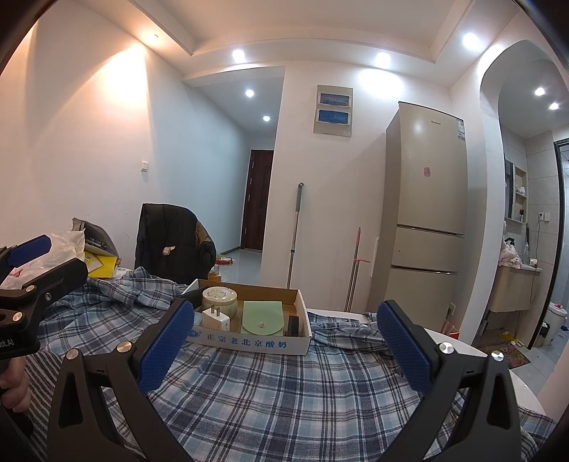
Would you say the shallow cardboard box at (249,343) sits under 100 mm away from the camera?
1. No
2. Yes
1.
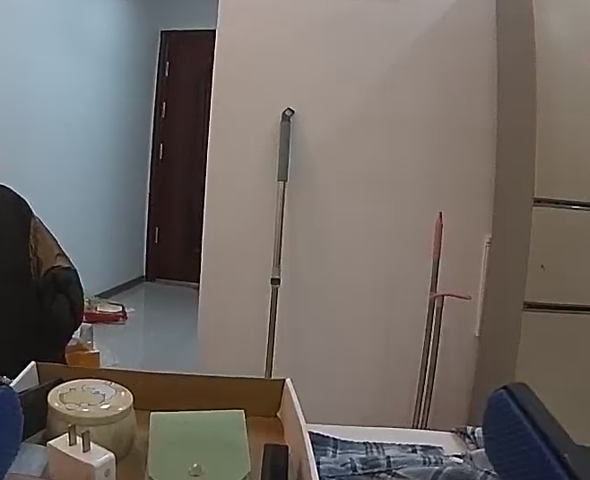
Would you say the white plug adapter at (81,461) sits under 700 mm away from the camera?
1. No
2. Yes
2.
